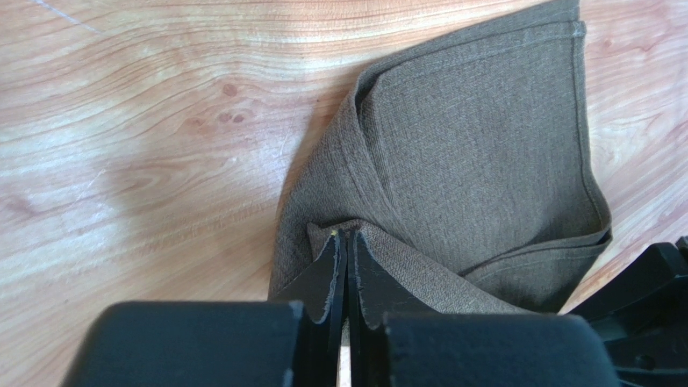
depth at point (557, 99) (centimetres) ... 23
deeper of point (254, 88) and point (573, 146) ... point (573, 146)
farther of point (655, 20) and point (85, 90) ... point (655, 20)
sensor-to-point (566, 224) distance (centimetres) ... 26
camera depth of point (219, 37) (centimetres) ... 13
